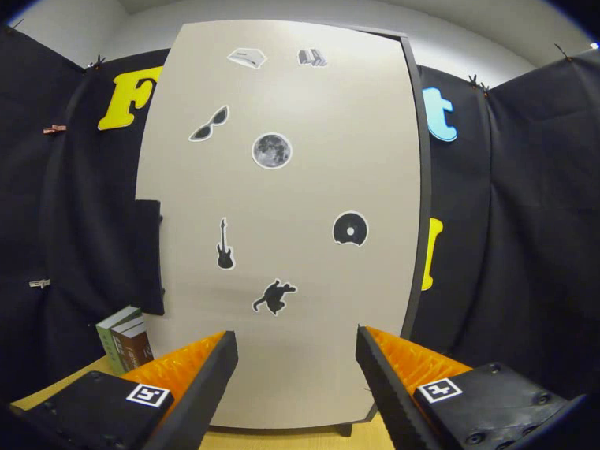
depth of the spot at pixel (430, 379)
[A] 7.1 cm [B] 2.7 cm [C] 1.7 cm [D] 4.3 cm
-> A
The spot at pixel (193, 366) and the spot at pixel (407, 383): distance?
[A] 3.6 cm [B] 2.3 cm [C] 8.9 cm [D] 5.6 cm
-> C
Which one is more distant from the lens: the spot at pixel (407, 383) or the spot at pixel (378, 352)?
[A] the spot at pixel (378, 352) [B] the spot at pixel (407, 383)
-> A
